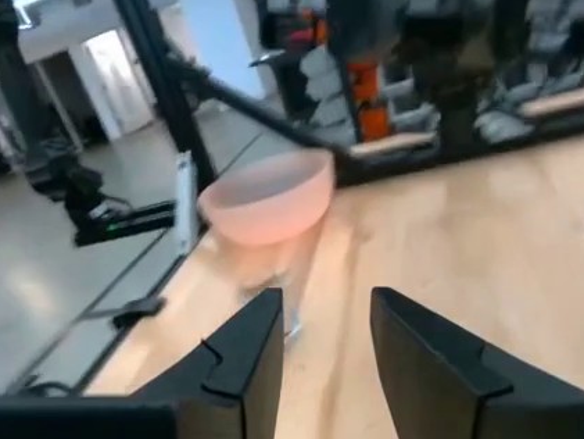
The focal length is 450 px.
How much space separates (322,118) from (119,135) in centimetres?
327.0

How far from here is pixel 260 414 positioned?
0.07m

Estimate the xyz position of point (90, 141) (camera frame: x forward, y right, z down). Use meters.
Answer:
(5.116, -2.324, -0.903)

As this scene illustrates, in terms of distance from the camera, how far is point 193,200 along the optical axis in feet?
2.07

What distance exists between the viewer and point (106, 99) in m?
5.00

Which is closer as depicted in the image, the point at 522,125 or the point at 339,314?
the point at 339,314

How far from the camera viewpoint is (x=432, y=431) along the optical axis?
0.236 feet

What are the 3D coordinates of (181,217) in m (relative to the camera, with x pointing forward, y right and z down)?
(0.622, -0.155, -0.003)

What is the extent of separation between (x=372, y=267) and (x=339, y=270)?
0.108 ft

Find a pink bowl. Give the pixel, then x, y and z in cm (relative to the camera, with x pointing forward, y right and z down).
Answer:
[269,199], at (49.2, -2.5, -2.2)

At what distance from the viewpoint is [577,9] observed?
0.792 feet

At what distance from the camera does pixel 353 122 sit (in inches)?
108.43

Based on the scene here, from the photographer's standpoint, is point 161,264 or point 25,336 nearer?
point 161,264

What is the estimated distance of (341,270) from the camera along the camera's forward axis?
435mm

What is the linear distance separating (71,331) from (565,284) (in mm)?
2488

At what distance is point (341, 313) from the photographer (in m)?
0.37

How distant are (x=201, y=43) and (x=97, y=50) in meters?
1.14

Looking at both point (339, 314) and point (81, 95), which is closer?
point (339, 314)
